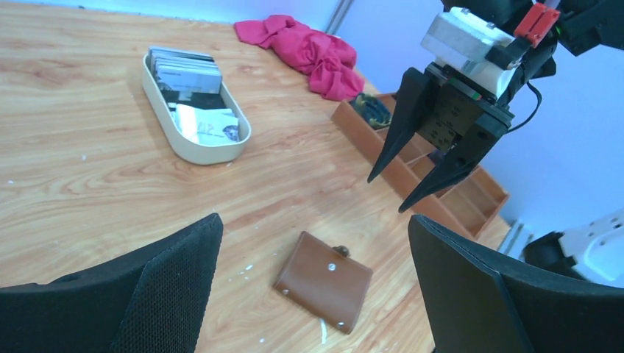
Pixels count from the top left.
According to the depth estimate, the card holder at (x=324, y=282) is 36.6 cm from the camera.
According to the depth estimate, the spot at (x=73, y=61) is 42.4 cm from the camera.
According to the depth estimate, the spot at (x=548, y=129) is 67.9 cm from the camera.
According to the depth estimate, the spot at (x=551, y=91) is 65.8 cm from the camera.
